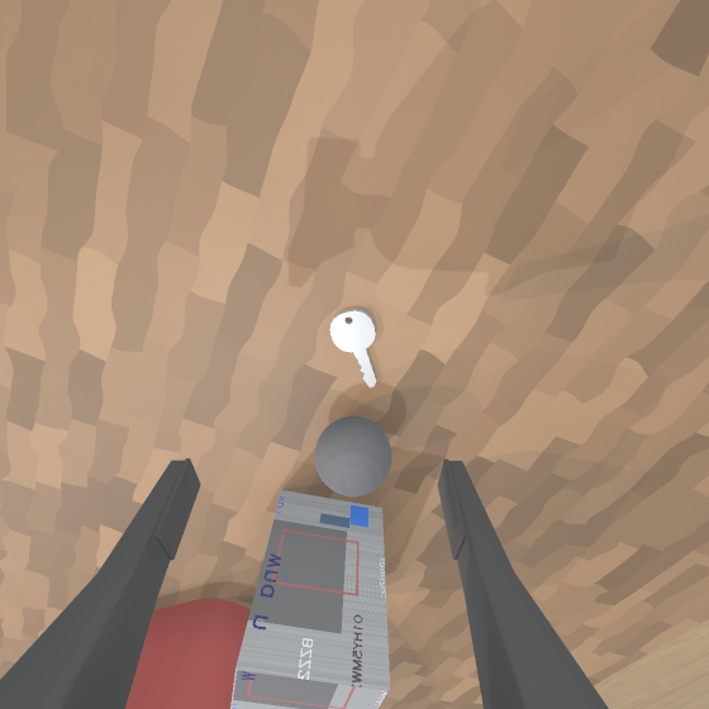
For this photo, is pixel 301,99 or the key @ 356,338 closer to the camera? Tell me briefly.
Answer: Pixel 301,99 is in front.
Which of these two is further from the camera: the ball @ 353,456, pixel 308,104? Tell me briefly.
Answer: The ball @ 353,456, it's more distant.
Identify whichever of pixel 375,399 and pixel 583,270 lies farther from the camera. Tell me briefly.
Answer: That's pixel 375,399.
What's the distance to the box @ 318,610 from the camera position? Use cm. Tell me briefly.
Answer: It's roughly 19.0 cm from the lens.
